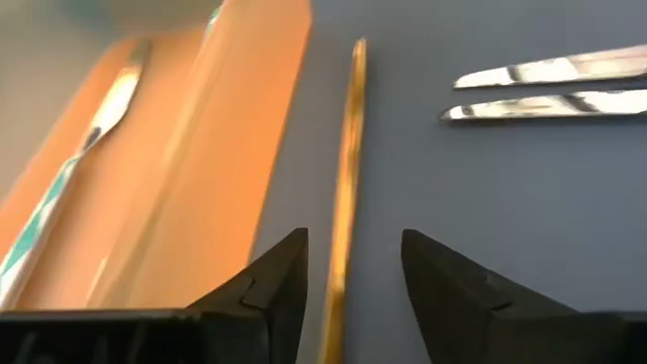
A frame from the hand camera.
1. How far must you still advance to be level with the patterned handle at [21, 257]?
~0.030 m
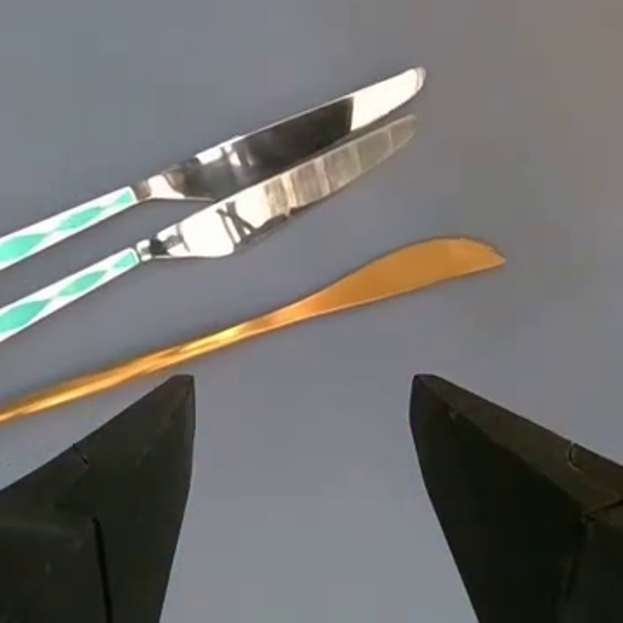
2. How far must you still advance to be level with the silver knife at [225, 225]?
~0.110 m
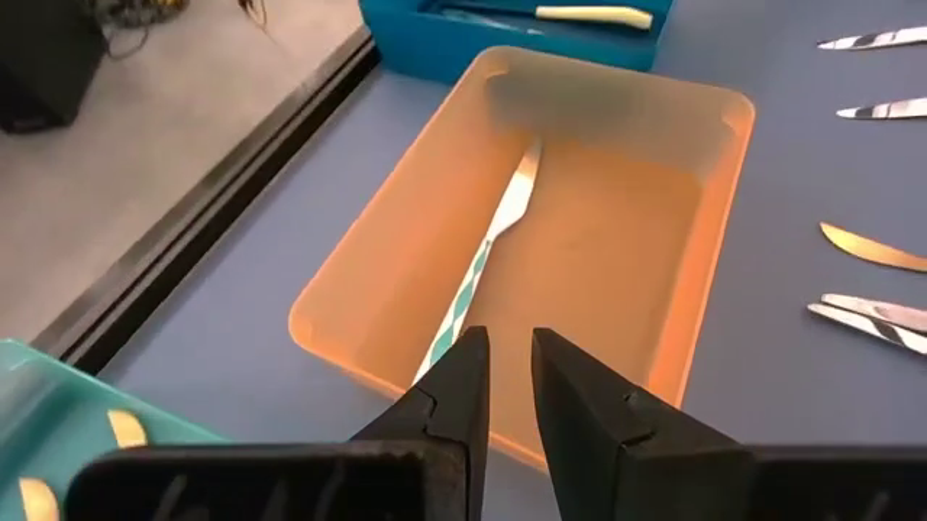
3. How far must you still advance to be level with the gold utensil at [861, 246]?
~0.186 m
